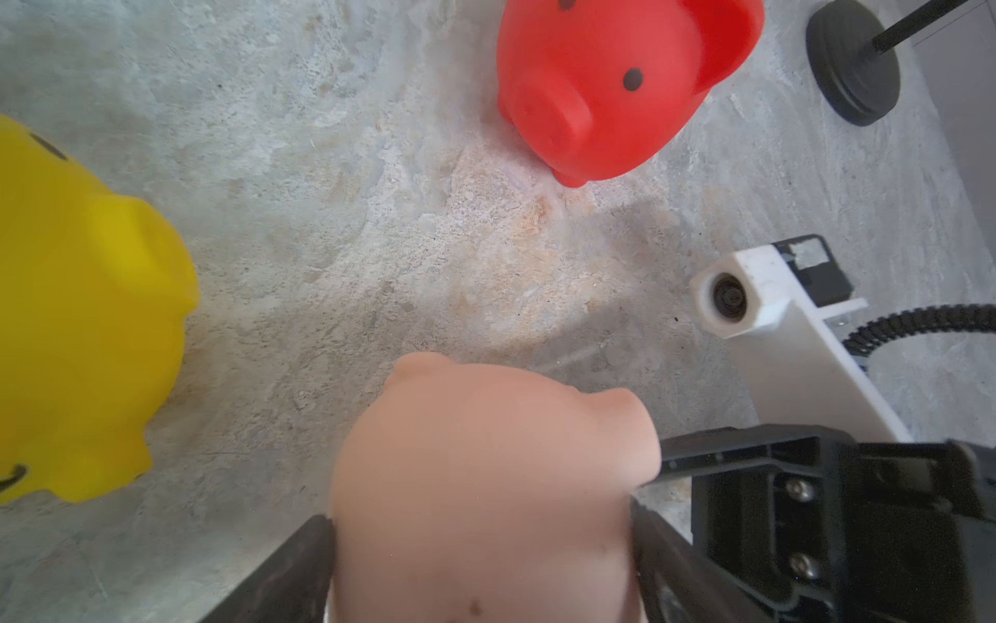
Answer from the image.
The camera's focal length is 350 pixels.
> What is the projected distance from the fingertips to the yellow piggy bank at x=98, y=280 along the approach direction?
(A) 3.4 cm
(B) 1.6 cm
(B)
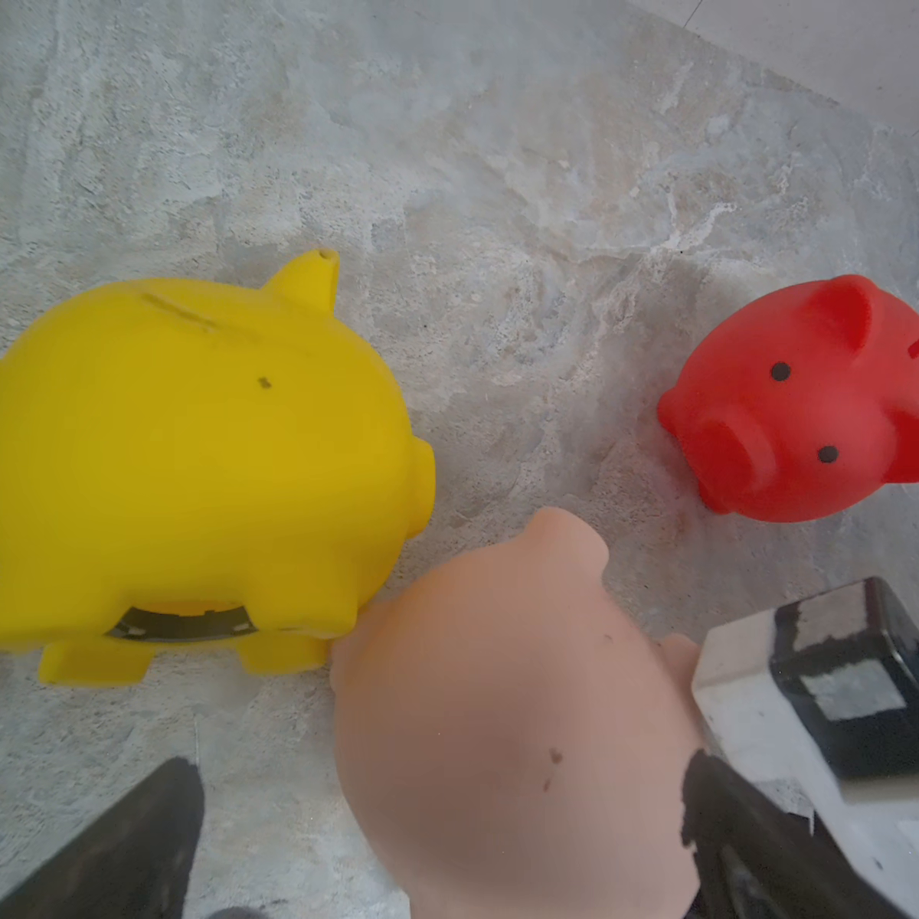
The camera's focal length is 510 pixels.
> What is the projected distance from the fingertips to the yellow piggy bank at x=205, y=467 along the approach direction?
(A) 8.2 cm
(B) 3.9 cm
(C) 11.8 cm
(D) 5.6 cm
(B)
